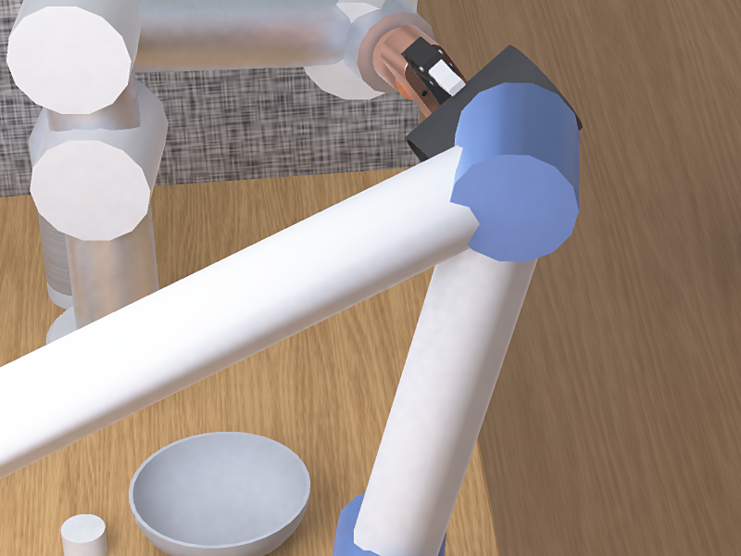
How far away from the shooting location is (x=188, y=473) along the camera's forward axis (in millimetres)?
1824

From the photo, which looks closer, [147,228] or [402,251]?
[402,251]

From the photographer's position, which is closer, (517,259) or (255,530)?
(517,259)

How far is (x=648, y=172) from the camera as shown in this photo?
3.56m

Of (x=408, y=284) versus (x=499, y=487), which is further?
(x=499, y=487)

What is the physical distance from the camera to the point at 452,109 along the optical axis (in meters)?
1.78

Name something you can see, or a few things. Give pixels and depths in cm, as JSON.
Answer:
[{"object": "bowl", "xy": [219, 495], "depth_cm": 182.4}]

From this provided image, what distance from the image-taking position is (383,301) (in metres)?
2.03

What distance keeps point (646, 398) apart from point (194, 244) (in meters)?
1.14

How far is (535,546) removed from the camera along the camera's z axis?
9.478 feet

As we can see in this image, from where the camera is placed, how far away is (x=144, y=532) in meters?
1.74

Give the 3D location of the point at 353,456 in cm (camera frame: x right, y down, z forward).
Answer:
(-1.3, 13.6, 186.6)

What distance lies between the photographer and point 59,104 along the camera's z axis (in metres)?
1.78

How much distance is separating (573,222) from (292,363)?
623mm

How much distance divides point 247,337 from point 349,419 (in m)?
0.54

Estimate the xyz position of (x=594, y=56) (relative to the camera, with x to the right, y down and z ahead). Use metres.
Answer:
(0.351, -0.347, 3.838)

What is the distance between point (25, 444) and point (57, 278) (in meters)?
0.68

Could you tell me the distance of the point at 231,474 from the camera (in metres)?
1.83
